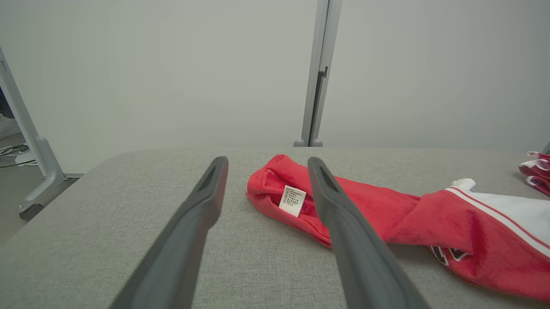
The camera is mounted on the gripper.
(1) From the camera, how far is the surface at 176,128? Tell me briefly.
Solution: 74.5 centimeters.
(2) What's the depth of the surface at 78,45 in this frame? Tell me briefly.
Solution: I'd estimate 60.0 centimeters.
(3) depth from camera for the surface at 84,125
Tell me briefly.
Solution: 71.9 centimeters, roughly.
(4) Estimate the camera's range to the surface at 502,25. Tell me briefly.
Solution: That's 62.5 centimeters.
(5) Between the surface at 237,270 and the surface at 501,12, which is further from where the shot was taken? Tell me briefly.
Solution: I'd go with the surface at 501,12.
